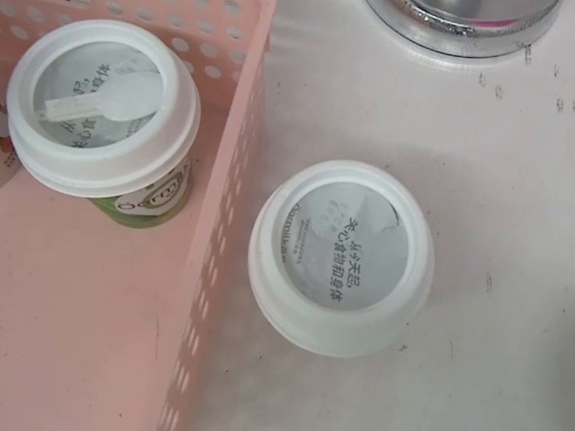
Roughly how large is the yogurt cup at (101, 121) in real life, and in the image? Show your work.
Real size ≈ 7.2 cm
Edges: (92, 202), (114, 21)
Size in pixels = √((114 - 92)² + (202 - 21)²) = 182 px
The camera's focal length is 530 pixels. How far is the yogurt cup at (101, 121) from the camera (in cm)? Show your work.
Distance from the camera = focal length × real size / size in pixels = 530 × 7.2 / 182 = 21.0 cm
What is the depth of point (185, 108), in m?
0.219
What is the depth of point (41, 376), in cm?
23.5
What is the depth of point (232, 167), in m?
0.223
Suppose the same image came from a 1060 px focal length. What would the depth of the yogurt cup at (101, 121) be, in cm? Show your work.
Distance from the camera = focal length × real size / size in pixels = 1060 × 7.2 / 182 = 41.9 cm
